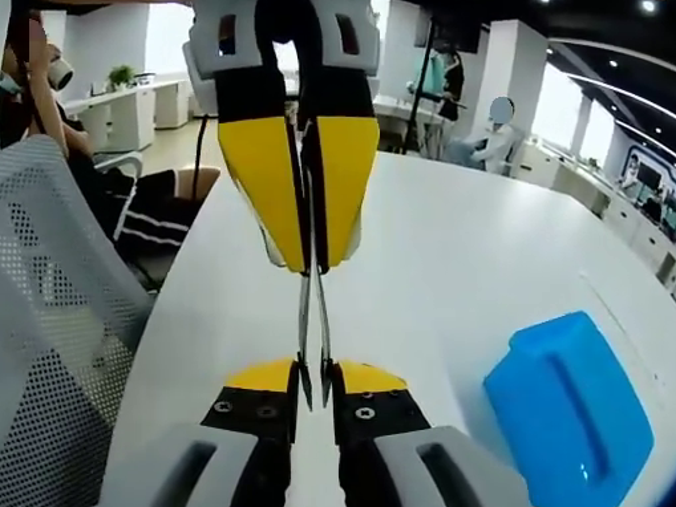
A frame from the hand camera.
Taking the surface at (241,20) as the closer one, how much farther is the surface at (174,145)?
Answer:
That's about 2.571 meters.
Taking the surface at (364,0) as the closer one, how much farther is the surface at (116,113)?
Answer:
That's about 2.014 meters.
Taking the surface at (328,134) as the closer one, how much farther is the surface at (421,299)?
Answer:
That's about 0.169 meters.
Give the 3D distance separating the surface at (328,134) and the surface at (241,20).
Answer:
They're about 0.062 meters apart.
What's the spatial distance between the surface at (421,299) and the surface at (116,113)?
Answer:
My estimate is 3.512 meters.
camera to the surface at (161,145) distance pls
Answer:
I'd estimate 2.619 meters.
